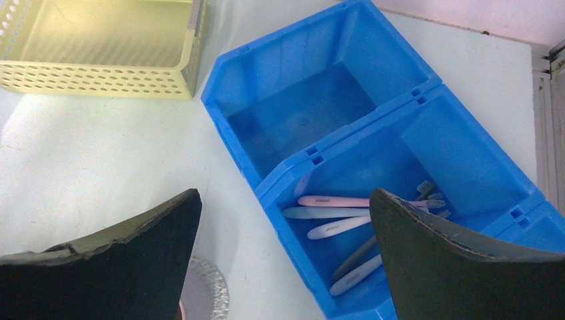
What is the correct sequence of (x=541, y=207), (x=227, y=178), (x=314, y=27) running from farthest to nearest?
(x=227, y=178)
(x=314, y=27)
(x=541, y=207)

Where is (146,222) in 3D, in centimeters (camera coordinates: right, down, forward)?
(-4.7, 2.1, 9.7)

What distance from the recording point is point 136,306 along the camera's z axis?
86mm

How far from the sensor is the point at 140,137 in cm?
39.8

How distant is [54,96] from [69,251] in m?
0.462

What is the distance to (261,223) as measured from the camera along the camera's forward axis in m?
0.363

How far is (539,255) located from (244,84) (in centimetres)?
34.5

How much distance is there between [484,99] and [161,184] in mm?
496

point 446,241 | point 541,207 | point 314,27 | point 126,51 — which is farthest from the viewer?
point 126,51

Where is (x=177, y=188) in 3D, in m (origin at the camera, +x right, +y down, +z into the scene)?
(-0.141, 0.036, 0.376)

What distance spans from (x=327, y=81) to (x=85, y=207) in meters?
0.374

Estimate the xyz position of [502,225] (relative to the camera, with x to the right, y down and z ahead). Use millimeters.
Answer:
(200, 59, 260)

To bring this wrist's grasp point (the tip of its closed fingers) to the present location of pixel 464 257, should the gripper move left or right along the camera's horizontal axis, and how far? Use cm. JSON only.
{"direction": "right", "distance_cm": 4.5}

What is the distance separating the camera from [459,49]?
0.475 meters

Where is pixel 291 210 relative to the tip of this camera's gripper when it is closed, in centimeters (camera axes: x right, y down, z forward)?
(0.9, 4.5, 21.3)

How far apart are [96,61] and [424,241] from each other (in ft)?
1.671

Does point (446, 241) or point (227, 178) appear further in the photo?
point (227, 178)

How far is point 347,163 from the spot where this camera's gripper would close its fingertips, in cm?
21.2

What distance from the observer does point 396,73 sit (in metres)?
0.353

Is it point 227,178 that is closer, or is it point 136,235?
point 136,235

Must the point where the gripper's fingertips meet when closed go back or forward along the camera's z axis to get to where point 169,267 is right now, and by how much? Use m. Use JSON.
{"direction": "back", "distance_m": 0.039}

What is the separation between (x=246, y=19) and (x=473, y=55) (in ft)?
1.258

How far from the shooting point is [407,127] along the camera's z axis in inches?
14.57

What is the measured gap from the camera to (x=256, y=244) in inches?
13.99

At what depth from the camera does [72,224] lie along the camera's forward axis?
356 millimetres

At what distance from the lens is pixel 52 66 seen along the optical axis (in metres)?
0.342

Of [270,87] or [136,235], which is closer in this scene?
[136,235]
